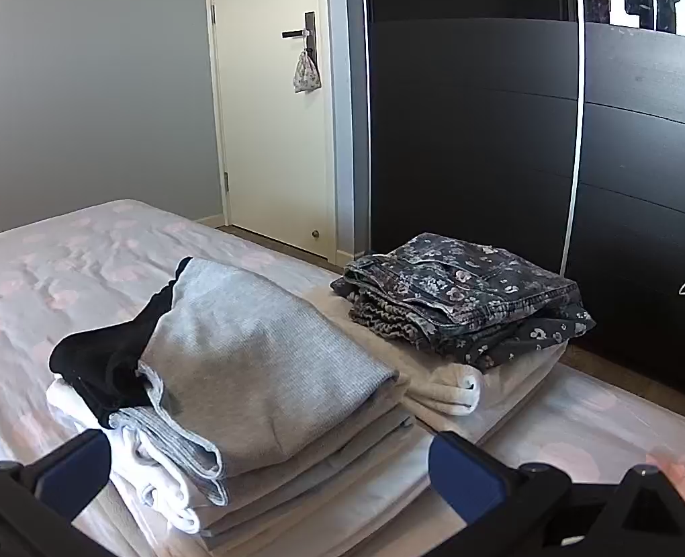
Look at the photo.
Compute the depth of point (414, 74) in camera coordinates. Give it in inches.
Around 63.8 in.
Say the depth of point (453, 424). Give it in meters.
Around 0.450 m.
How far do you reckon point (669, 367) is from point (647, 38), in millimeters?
Around 935 mm.
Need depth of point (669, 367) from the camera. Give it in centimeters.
Around 128.5 cm.
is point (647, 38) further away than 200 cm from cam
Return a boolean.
False
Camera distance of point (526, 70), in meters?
Around 1.344 m.
